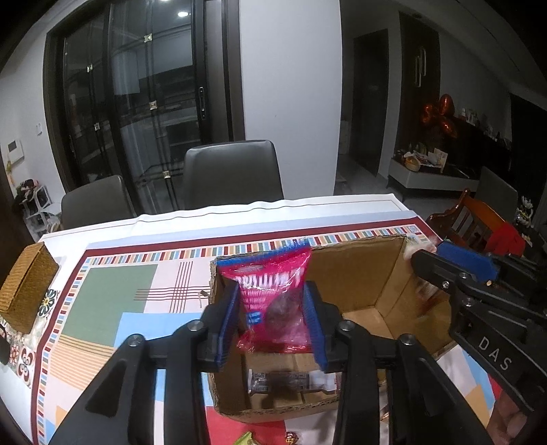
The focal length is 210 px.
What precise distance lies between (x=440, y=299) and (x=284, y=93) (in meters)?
1.211

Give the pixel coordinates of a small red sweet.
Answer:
(291,437)

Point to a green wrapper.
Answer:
(246, 437)

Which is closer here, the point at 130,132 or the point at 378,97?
the point at 130,132

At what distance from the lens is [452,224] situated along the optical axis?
0.617m

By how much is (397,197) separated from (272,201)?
1.902 meters

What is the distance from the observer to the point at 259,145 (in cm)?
77.1

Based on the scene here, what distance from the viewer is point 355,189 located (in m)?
2.238

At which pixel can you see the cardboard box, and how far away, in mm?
(352,274), 243 mm

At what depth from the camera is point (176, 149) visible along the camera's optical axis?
4.070ft

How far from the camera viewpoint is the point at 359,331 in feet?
0.225

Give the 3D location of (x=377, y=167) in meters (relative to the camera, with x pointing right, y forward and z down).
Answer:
(1.439, 2.490, -0.876)

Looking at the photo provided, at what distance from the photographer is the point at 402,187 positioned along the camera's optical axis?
6.556ft

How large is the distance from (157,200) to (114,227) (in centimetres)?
104.8

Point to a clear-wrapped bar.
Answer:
(291,378)

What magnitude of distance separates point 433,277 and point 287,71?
48.98 inches

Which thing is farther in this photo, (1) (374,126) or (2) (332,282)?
(1) (374,126)

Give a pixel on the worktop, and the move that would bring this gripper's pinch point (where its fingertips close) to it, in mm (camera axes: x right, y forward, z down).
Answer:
[109,297], offset (-329, 190, 98)

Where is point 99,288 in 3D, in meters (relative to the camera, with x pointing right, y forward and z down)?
(-0.379, 0.337, 0.122)

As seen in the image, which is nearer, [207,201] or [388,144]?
[207,201]

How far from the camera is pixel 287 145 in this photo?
1212mm

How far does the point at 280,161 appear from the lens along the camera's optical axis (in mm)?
1269
